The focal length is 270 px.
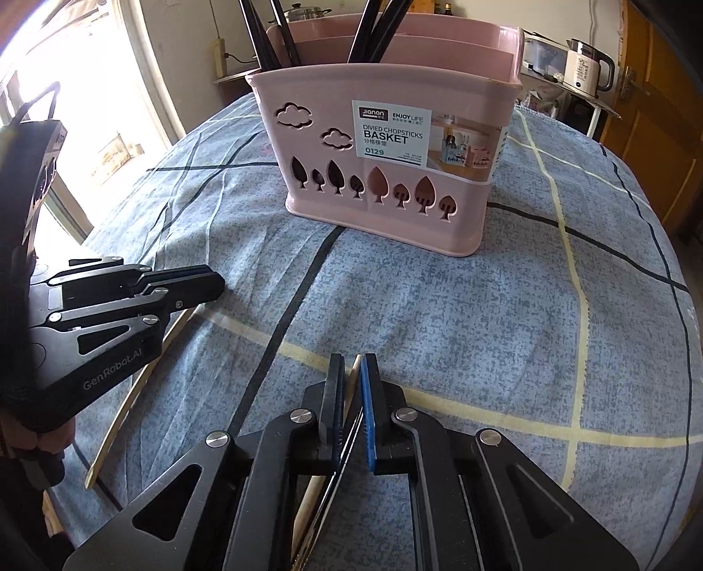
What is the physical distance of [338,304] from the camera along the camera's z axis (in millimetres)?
143

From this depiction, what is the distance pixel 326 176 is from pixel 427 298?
0.095m

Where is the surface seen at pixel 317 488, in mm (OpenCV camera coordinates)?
(-14, 83, 94)

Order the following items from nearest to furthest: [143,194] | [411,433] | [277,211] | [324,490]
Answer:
1. [411,433]
2. [324,490]
3. [277,211]
4. [143,194]

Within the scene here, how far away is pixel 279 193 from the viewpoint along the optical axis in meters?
0.207

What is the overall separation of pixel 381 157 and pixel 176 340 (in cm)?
15.9

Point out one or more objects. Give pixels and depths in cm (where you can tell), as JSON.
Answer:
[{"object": "kettle", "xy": [585, 70]}, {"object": "pink chopstick basket", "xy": [387, 145], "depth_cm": 11.9}, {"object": "wooden chopstick", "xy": [354, 374]}]

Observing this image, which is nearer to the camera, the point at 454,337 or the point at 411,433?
the point at 411,433

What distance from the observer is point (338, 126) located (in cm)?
12.0

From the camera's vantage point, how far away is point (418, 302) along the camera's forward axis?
140 mm

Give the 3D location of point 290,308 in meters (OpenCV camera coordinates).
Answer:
(-0.032, 0.007, 0.146)

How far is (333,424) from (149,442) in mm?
125

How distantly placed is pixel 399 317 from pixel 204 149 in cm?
33.3

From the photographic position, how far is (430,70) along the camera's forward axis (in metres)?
0.076

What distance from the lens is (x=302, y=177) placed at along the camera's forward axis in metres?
0.167

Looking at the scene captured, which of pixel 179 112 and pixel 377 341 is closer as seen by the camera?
pixel 377 341

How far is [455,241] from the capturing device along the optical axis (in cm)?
15.1

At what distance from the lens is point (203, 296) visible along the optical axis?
141 millimetres
